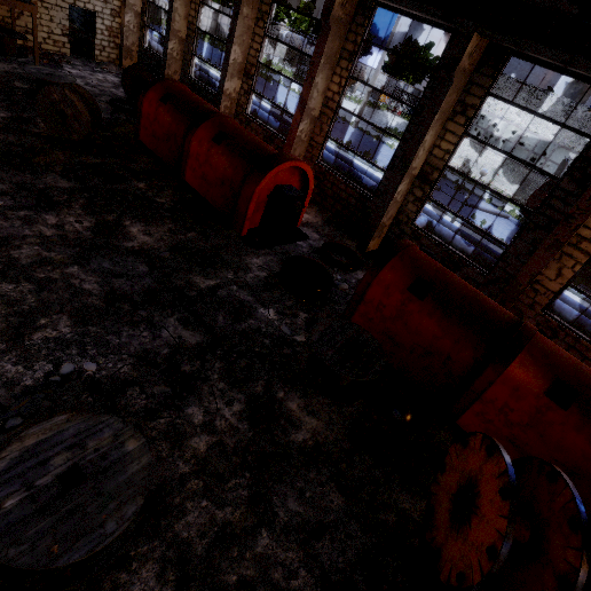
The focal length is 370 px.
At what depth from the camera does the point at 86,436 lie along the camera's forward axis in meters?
4.39

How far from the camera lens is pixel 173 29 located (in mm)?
16441

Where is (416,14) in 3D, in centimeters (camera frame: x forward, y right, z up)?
(1009, 346, 805)

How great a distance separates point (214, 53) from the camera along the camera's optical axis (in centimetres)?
3822

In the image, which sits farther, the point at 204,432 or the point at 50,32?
the point at 50,32

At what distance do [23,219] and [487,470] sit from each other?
31.9 ft

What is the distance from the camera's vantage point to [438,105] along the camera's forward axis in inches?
378

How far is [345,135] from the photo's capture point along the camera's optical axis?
28.1 metres

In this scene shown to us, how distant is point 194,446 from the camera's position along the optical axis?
5.45m

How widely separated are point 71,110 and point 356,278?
9.93 meters

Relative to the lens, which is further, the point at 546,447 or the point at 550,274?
the point at 550,274

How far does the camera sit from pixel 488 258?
13481mm

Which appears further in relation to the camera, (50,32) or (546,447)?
(50,32)

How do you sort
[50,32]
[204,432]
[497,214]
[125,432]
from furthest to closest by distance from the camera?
[497,214], [50,32], [204,432], [125,432]

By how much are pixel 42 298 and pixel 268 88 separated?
1269 inches

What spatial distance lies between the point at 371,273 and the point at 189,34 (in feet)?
52.5

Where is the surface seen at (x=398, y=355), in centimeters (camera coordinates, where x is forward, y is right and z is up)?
(793, 224, -129)

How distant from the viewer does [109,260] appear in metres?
8.07

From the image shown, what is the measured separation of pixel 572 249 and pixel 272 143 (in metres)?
11.2

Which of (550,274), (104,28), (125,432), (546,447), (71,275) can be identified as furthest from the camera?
(104,28)

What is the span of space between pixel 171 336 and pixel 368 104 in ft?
167

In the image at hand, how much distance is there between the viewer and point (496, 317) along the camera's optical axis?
7.02 metres

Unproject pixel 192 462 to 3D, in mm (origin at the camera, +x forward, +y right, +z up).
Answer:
(5259, -1423, -2318)
